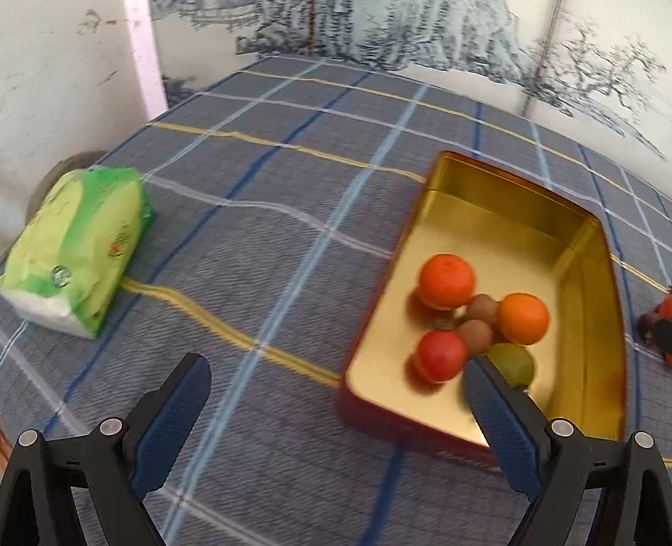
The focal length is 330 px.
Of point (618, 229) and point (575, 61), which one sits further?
point (575, 61)

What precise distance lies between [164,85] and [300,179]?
82.3 cm

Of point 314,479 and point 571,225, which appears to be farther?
point 571,225

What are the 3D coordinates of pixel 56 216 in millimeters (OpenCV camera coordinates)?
(-201, -39, 173)

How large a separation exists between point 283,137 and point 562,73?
1.955ft

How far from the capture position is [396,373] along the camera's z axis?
196mm

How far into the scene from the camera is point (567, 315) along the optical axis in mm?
229

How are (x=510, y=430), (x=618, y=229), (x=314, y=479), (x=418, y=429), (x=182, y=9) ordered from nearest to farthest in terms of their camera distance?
(x=510, y=430) → (x=418, y=429) → (x=314, y=479) → (x=618, y=229) → (x=182, y=9)

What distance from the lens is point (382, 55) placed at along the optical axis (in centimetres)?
59.0

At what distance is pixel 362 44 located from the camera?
581 millimetres

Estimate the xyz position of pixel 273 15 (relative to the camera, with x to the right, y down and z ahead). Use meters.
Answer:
(-0.141, -0.574, 0.567)

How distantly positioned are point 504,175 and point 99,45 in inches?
39.49

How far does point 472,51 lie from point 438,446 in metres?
0.693

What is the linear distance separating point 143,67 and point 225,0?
37.1 centimetres

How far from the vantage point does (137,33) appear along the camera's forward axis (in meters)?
0.643

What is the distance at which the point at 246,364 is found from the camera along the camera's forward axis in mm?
193

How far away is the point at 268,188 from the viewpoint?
0.293m

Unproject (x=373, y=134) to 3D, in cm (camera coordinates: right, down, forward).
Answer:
(4.6, -16.6, 37.2)

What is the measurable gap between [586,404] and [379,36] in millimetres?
706

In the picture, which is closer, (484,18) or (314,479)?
(314,479)

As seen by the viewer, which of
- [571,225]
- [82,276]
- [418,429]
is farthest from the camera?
[571,225]

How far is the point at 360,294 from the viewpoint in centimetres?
23.2

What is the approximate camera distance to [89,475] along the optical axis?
46mm
